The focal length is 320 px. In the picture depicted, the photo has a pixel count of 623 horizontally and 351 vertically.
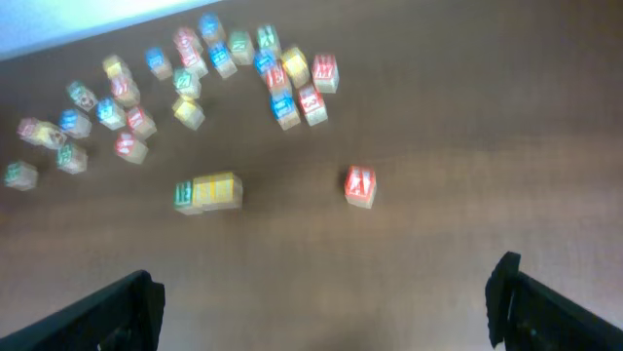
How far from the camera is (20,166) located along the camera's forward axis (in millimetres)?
560

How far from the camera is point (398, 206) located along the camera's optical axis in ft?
1.272

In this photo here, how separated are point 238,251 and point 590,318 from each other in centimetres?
39.2

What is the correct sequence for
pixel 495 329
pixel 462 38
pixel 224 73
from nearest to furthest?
pixel 495 329, pixel 462 38, pixel 224 73

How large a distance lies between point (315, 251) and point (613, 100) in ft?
1.308

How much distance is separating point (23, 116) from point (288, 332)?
72.9 cm

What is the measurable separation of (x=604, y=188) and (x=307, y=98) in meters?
0.363

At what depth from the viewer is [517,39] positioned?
439 millimetres

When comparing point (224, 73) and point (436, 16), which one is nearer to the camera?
point (436, 16)

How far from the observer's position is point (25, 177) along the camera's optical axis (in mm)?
560

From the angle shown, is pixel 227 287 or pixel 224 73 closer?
pixel 227 287

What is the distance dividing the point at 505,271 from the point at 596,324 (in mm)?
24

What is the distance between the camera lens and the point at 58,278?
47.4cm

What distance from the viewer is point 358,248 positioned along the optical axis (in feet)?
1.246

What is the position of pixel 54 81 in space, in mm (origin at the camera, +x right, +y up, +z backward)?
(-565, 206, -694)

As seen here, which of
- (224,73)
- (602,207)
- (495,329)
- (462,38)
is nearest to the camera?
(495,329)

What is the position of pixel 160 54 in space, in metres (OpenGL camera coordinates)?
(-0.274, 0.222, -0.579)

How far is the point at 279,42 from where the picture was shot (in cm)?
55.6

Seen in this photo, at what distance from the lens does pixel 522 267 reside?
0.329 m

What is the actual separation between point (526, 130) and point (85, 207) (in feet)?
2.165

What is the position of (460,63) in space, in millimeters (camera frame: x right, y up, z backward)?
(216, 157, -446)

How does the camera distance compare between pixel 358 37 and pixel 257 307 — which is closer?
pixel 257 307

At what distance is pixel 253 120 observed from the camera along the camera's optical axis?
501 millimetres
